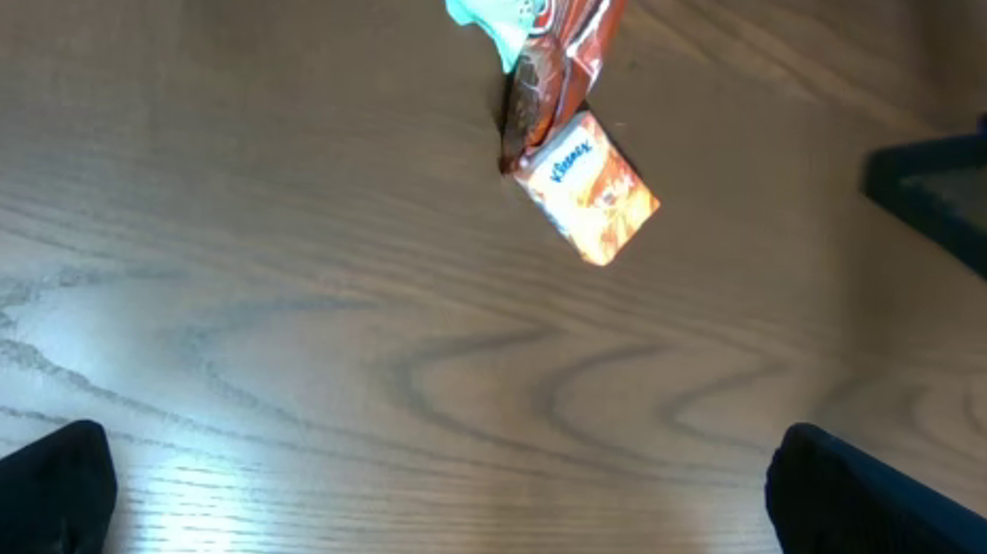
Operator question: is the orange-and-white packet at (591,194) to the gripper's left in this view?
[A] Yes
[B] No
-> [B]
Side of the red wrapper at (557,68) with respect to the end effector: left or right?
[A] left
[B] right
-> [B]
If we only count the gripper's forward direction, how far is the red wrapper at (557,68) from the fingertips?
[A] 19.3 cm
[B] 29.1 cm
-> [B]
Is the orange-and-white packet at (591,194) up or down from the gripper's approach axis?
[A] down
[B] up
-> [A]
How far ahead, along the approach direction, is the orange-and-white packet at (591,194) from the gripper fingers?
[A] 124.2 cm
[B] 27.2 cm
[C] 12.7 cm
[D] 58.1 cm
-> [B]
